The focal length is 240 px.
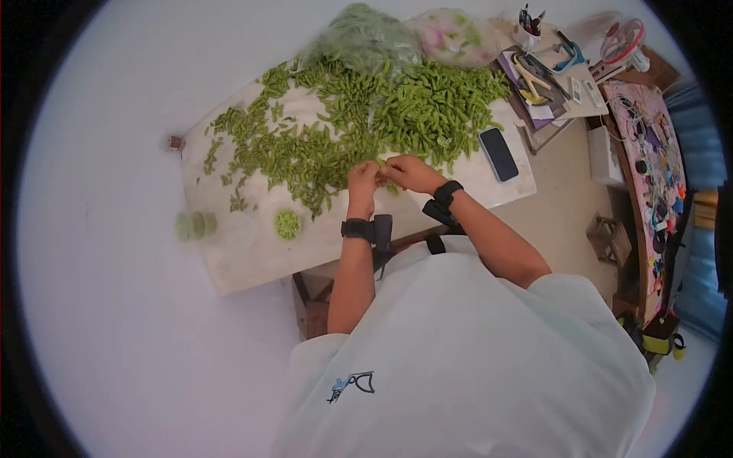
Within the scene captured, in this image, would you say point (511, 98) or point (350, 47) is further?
point (511, 98)

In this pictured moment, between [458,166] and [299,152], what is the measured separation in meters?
0.461

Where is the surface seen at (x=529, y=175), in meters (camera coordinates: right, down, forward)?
(0.468, -0.197, 0.591)

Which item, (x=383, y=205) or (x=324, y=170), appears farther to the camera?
(x=383, y=205)

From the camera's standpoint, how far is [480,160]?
602 millimetres

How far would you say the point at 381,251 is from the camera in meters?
0.449

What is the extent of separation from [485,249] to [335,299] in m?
0.273

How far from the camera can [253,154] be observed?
0.655m

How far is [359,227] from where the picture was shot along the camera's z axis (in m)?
0.437

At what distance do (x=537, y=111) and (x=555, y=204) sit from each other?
41.46 inches

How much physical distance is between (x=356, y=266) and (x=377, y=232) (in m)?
0.077

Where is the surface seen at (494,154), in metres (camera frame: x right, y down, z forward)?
(0.343, -0.247, 0.587)

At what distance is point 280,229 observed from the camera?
65.5 cm

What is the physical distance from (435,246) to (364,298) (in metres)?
0.166

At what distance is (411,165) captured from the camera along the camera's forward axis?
428 mm

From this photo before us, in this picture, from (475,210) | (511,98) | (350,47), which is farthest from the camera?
(511,98)

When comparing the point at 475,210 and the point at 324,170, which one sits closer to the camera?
the point at 475,210

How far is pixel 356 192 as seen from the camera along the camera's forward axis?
44.7 cm

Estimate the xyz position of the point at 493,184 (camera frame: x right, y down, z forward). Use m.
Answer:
(0.341, -0.160, 0.613)

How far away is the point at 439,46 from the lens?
0.548m

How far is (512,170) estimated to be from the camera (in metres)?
0.583

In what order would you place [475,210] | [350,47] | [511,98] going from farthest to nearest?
[511,98], [350,47], [475,210]

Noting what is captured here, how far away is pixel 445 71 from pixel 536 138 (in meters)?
1.149
